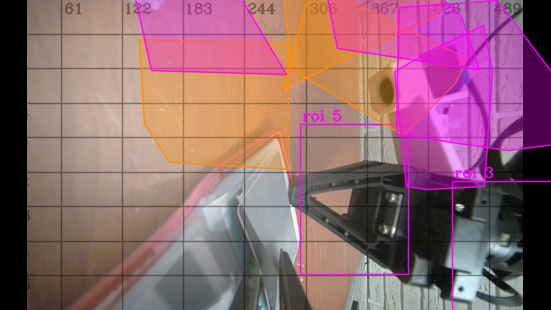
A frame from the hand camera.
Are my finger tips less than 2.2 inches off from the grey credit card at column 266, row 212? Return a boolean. true
